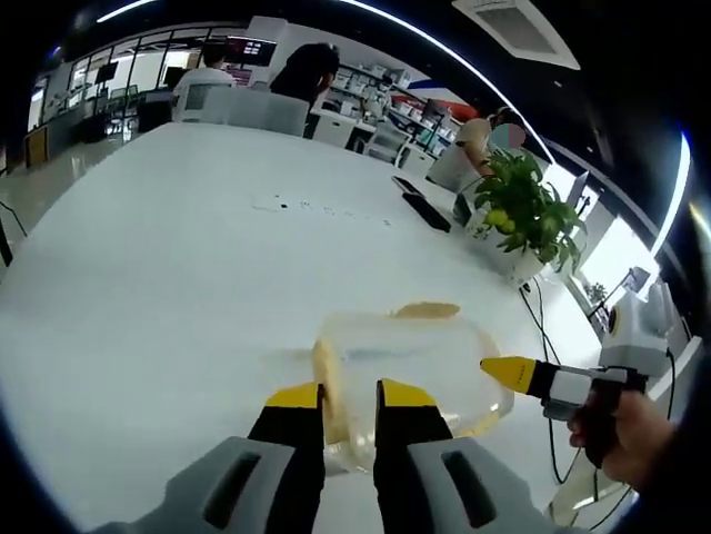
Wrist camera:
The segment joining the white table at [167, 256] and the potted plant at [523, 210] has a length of 0.682 metres.
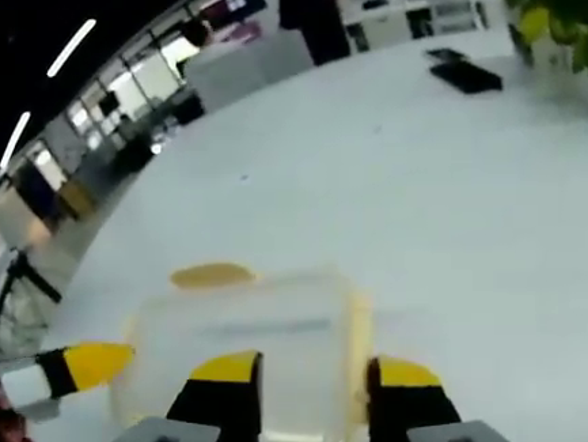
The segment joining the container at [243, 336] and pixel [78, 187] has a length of 5.097 metres.
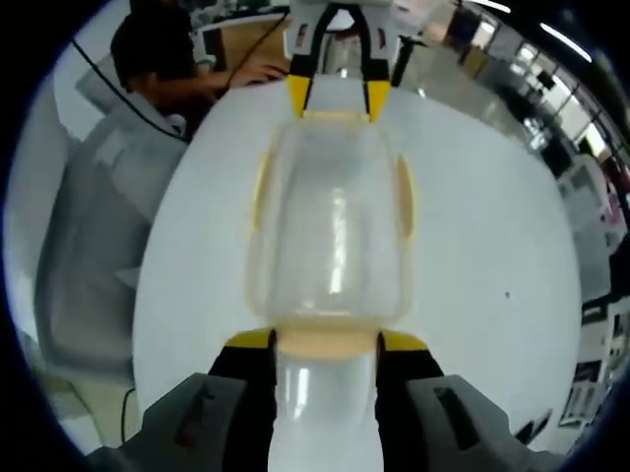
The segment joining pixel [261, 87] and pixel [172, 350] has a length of 0.528 metres.
